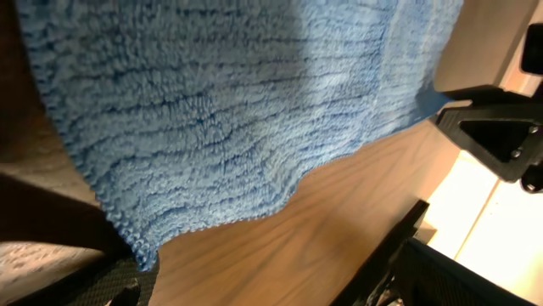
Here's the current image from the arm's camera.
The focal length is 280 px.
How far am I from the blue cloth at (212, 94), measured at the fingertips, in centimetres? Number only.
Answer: 5.6
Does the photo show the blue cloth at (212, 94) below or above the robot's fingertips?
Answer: above
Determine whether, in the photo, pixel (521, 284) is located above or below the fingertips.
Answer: below
